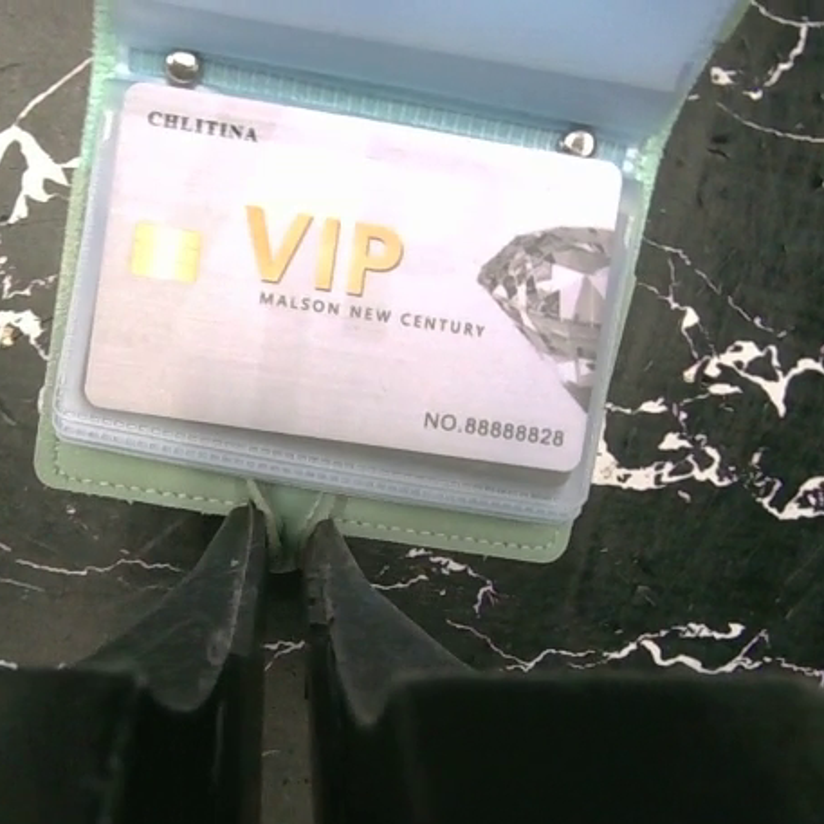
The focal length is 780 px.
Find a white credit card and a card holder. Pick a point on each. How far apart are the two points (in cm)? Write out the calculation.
White credit card: pixel (357, 262), depth ≈ 12.6 cm
Card holder: pixel (262, 58), depth ≈ 12.4 cm
Difference across the image ≈ 3.6 cm
Depth difference = 12.6 − 12.4 = 0.2 cm
Total distance = √(difference across the image² + depth difference²) = √(3.6² + 0.2²) = 3.6 cm
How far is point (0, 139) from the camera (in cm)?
13.9
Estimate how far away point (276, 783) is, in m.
0.16
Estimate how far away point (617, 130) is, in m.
0.13
